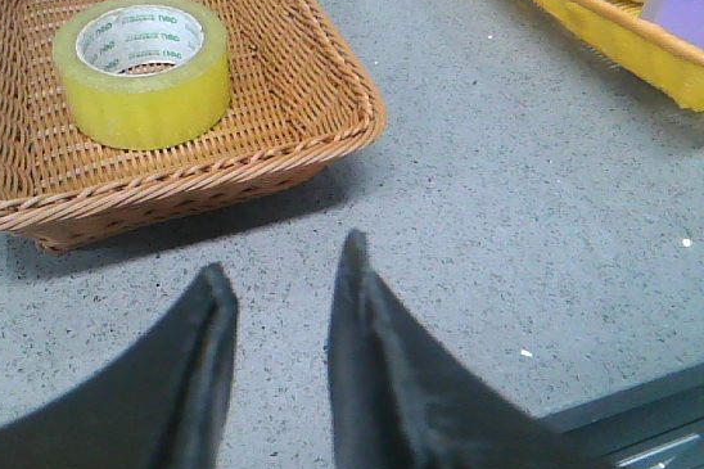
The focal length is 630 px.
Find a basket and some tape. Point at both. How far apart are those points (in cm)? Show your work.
Basket: pixel (17, 170), depth ≈ 38.5 cm
Tape: pixel (126, 109), depth ≈ 38.6 cm
Offset across the image ≈ 7.5 cm
Depth offset = 38.6 − 38.5 = 0.1 cm
Straight-line distance = √(offset across the image² + depth offset²) = √(7.5² + 0.1²) = 7.5 cm
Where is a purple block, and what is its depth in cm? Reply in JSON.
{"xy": [673, 4], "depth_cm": 44.1}
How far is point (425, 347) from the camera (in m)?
0.087
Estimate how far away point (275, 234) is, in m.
0.382
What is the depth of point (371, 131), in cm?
35.4
